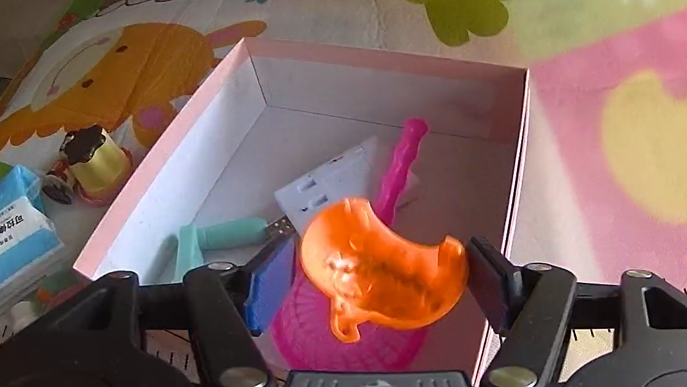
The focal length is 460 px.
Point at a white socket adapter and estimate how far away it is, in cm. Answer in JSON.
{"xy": [333, 182], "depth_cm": 27.3}
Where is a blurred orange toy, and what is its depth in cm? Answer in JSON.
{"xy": [382, 283], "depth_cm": 12.4}
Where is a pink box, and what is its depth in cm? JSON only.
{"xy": [391, 69], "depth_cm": 28.5}
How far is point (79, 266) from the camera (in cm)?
18.6
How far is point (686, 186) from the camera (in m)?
0.239
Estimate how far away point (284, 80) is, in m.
0.324
